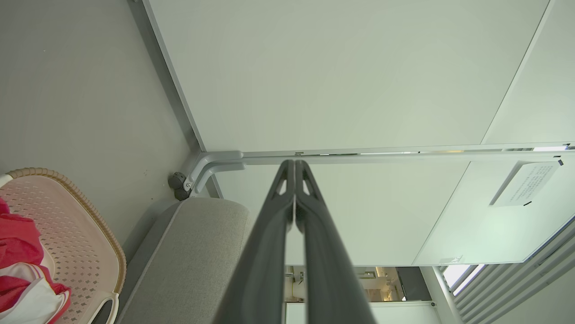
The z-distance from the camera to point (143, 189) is 69 centimetres.
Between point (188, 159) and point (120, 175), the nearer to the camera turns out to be point (120, 175).
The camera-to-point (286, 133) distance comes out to 88 centimetres.
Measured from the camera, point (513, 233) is 122 centimetres away.
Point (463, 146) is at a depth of 86 centimetres.
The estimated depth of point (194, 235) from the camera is 60 centimetres.
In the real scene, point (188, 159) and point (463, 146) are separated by 113 centimetres, point to point.
